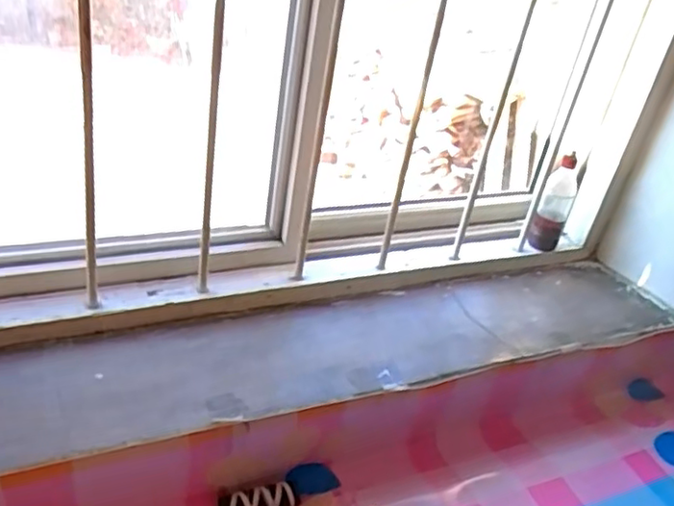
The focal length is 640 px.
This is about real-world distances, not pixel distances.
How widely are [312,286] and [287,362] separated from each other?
16.6cm

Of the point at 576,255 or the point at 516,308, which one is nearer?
the point at 516,308

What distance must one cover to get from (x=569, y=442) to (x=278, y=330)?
1.713ft

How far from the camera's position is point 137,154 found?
3.375 feet

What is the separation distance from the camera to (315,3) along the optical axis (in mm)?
837

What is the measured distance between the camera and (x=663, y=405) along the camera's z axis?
1.186 m

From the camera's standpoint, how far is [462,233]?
121.9 centimetres

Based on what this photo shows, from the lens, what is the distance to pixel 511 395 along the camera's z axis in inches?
41.45

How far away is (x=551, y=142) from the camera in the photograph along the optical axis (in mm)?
1188

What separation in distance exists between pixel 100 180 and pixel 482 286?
69.1cm

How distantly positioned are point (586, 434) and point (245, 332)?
0.600 meters

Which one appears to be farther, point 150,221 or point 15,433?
point 150,221

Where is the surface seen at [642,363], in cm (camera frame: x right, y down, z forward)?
(57.7, 20.8, 121.4)

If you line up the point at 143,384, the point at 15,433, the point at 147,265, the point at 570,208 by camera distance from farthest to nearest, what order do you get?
the point at 570,208, the point at 147,265, the point at 143,384, the point at 15,433

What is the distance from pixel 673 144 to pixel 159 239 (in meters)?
0.911

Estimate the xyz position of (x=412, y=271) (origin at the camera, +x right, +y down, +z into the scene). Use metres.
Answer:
(0.138, 0.034, 1.169)

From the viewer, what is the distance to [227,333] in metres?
0.998

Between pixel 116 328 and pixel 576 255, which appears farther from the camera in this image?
pixel 576 255

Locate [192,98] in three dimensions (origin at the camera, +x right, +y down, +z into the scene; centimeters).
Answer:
(-21.5, -23.0, 95.9)

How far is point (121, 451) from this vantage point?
789mm

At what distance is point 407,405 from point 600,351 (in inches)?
14.86

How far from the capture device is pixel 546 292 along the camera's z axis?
121.4 centimetres

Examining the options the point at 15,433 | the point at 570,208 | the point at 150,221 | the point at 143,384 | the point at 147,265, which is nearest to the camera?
the point at 15,433
